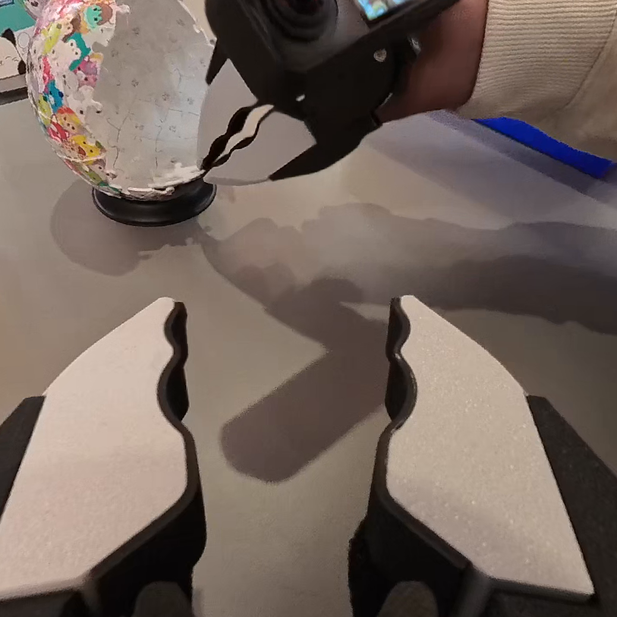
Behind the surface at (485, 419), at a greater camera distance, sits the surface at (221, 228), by 25.8 centimetres.
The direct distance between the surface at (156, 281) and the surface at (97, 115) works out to 9.8 centimetres.
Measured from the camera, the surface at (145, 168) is 30.1 centimetres away.
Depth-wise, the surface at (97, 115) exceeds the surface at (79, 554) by 20.5 centimetres.
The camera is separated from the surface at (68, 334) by 26.8 centimetres.
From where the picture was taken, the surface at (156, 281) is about 30.3 centimetres away.
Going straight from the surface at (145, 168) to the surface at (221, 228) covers 6.5 centimetres.
